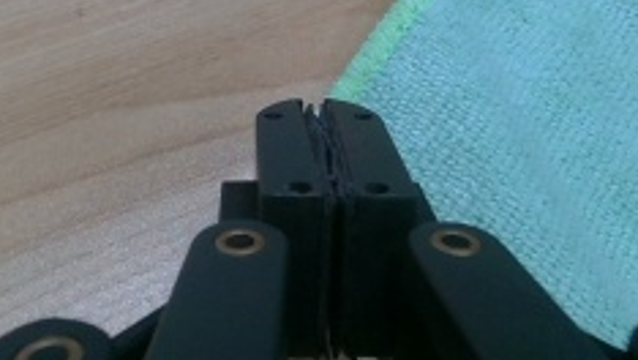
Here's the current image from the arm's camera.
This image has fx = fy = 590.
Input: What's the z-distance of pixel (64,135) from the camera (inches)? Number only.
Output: 4.3
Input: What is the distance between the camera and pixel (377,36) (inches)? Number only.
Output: 4.6
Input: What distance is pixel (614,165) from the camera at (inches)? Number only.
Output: 4.4
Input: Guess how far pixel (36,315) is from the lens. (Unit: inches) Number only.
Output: 3.8
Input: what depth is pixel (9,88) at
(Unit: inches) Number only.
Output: 4.4
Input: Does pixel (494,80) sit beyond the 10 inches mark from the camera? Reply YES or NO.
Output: NO
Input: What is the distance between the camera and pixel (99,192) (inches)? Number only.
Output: 4.2
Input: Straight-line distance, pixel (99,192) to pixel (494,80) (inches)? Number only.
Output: 3.1
